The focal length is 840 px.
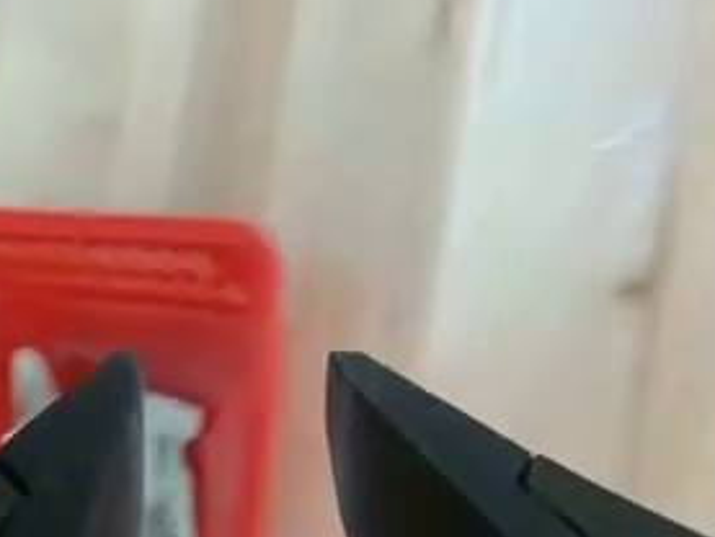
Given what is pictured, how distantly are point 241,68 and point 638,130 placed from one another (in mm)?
94

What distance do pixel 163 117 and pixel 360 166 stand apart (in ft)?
0.179

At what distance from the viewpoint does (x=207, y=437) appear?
0.205 metres

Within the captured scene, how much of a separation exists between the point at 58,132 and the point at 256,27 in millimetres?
63

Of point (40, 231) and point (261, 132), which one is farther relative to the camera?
point (261, 132)

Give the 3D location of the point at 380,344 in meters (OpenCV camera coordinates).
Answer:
(0.004, 0.018, 0.202)

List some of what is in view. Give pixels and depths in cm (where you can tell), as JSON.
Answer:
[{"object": "bin", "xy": [29, 401]}, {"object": "pale packet", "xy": [166, 471], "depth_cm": 19.9}]

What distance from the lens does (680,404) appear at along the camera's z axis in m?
0.190

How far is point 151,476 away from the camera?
7.84 inches

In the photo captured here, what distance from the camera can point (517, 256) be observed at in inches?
7.85

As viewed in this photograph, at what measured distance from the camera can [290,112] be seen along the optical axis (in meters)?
0.212

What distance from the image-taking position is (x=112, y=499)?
0.075 m

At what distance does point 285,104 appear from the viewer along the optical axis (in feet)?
0.698

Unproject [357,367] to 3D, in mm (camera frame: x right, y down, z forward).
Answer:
(-1, 12, 104)

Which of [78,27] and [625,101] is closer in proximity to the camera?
[625,101]

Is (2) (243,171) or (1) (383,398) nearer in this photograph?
(1) (383,398)

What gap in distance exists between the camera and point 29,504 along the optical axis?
0.205 ft

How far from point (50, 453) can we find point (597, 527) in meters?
0.045
